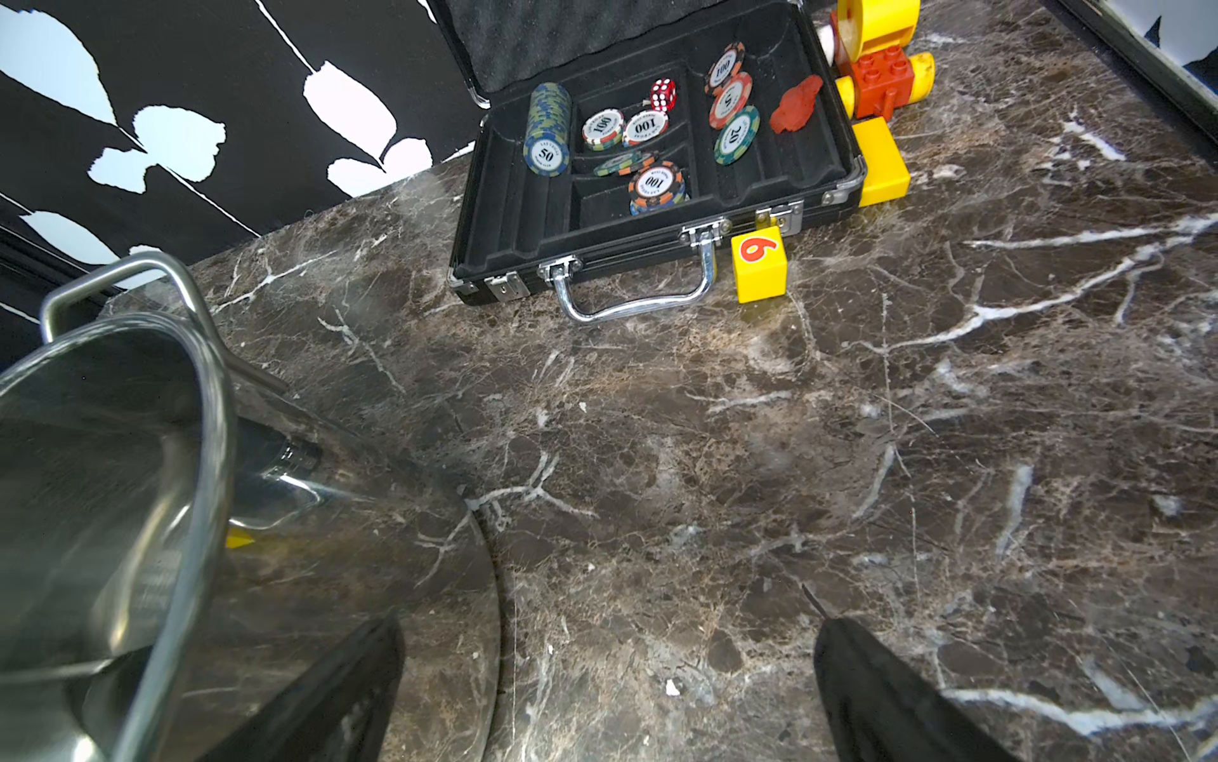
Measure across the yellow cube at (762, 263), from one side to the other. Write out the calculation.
Real size ≈ 2.9 cm
Edge pixels: (734, 269), (786, 259)
Apparent size = √((786 − 734)² + (269 − 259)²) = 53 px
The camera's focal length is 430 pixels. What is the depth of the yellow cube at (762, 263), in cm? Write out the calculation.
Depth = focal length × real size ÷ apparent size = 430 × 2.9 ÷ 53 = 23.5 cm
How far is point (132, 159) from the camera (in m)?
0.487
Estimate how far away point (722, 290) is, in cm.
27.7
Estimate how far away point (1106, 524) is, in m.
0.179
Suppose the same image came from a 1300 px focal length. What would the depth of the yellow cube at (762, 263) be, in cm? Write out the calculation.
Depth = focal length × real size ÷ apparent size = 1300 × 2.9 ÷ 53 = 71.1 cm
